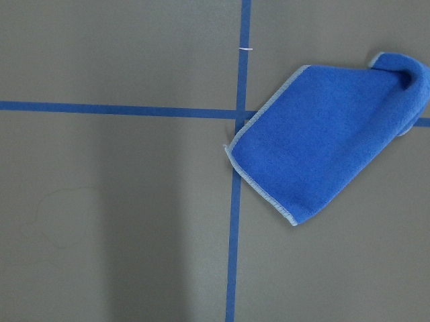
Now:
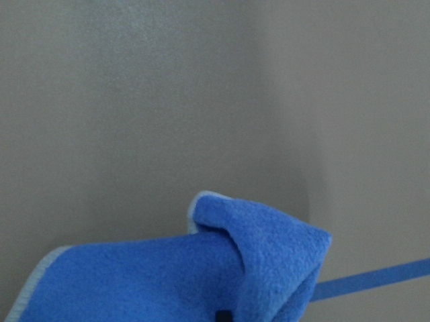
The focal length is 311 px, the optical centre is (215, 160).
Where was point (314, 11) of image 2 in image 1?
out of view
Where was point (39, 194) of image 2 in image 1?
[294, 40]
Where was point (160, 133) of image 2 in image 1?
[360, 21]
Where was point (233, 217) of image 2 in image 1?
[402, 57]
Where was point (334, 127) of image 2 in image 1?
out of view
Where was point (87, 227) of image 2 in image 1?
[313, 61]
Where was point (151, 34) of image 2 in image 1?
out of view
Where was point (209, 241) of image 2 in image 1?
[383, 72]
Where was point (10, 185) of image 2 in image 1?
[281, 32]
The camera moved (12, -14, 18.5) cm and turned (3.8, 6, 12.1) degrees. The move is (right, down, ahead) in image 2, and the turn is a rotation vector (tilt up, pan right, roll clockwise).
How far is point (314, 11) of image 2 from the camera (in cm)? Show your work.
In image 1: out of view, so can't triangulate
Depth by eye ≈ 18.7 cm
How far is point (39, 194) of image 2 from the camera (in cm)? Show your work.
In image 1: (294, 40)
Lens distortion: small
Without the rotation = (294, 40) rotated by (-3.8, -6, -12.1) degrees = (235, 55)
Disparity in x = 235 − 39 = 196 px
Pixels from centre = 235 − 215 = 20 px
Depth = (focal length × move right − pixels from centre × move ahead) ÷ disparity = (311 × 12 − 20 × 18.5) ÷ 196 = (3732 − 370) ÷ 196 = 3362 ÷ 196 = 17.2 cm
